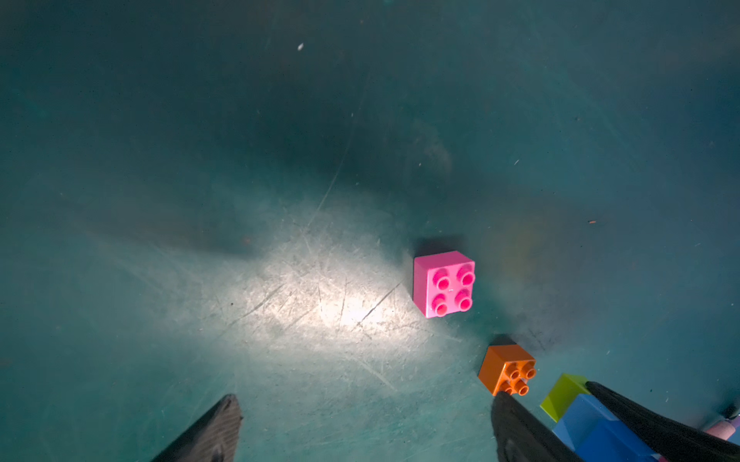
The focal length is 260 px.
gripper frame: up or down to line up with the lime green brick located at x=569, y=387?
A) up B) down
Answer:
B) down
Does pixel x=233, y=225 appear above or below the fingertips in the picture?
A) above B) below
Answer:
A) above
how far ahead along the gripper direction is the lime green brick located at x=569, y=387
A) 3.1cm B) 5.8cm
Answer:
B) 5.8cm
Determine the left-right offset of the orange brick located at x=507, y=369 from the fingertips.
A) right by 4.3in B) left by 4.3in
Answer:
A) right by 4.3in
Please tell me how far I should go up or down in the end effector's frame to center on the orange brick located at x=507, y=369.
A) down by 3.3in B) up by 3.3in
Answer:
A) down by 3.3in
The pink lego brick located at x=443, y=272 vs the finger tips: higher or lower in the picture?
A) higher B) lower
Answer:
A) higher
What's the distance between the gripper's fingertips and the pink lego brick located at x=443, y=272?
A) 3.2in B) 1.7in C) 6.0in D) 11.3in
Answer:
A) 3.2in
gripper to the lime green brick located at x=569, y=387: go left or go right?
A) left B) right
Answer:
B) right
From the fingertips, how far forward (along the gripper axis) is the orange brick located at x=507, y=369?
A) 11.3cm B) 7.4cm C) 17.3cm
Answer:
B) 7.4cm
